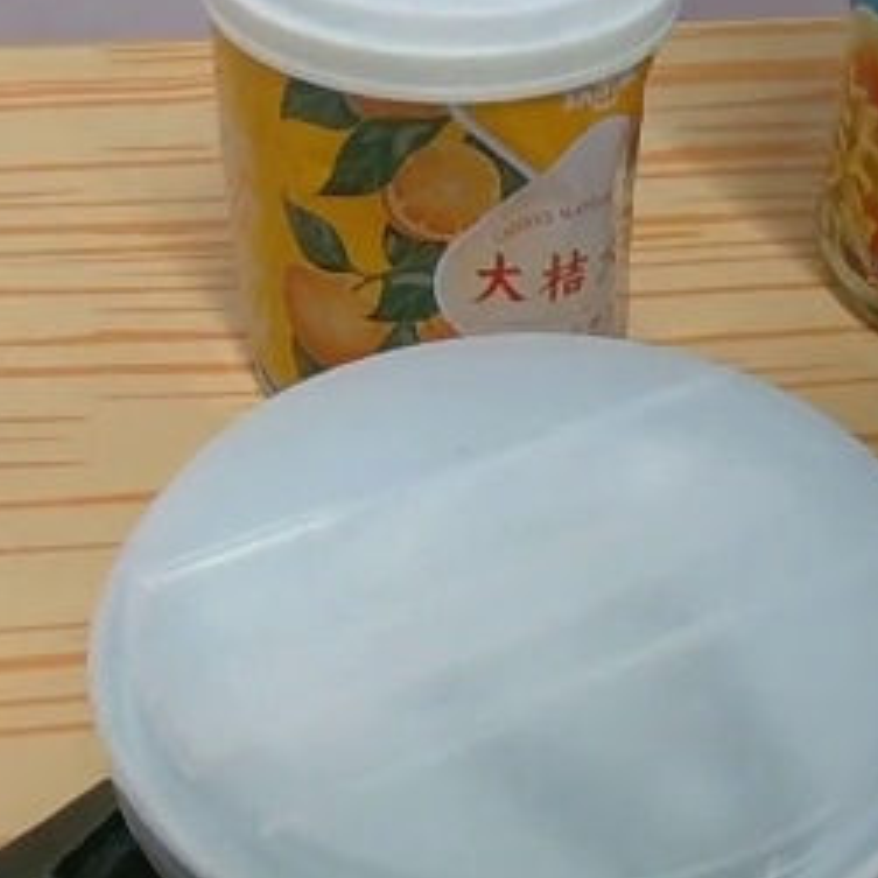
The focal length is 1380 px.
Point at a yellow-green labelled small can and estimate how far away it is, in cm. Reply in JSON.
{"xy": [442, 12], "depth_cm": 17.3}
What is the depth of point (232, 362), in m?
0.235
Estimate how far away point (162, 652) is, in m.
0.102
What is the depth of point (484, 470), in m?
0.115
